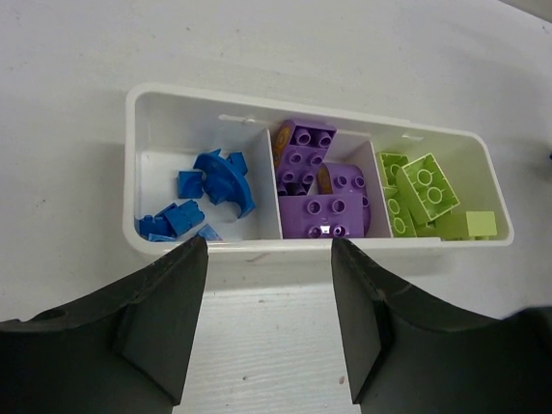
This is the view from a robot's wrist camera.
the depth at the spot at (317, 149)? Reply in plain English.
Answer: Maybe 255 mm.
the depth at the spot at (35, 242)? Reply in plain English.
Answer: Maybe 218 mm.
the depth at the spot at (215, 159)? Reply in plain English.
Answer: Maybe 236 mm.
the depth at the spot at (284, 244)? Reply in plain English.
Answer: Maybe 207 mm.
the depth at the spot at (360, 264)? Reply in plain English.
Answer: Maybe 110 mm.
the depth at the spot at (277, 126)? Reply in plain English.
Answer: Maybe 255 mm.
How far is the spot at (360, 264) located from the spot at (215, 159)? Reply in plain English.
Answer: About 148 mm, straight-line.
